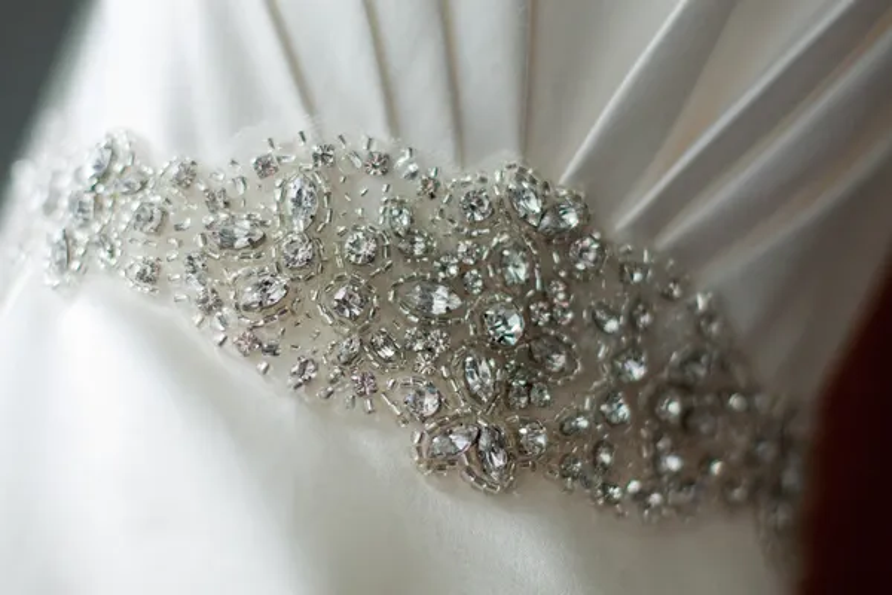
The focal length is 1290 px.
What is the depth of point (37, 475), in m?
0.299
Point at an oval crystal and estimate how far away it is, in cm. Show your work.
Location: (428, 299)
Edge pixels: (400, 295), (461, 305)
Span in pixels = √((461 − 400)² + (305 − 295)²) = 62 px
True span ≈ 1.4 cm
Depth = focal length × true span ÷ span in pixels = 1290 × 1.4 ÷ 62 = 29.1 cm
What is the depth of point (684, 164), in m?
0.310
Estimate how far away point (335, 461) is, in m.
0.286
